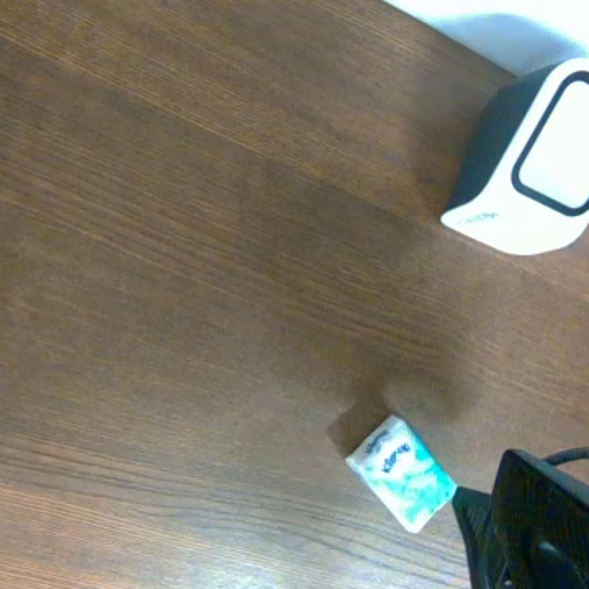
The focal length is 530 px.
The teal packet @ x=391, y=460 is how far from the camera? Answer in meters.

The camera is 0.398 meters from the teal packet @ x=391, y=460.

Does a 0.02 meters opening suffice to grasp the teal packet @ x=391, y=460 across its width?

no

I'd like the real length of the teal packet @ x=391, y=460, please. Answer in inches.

I'd put the teal packet @ x=391, y=460 at 2.9 inches.

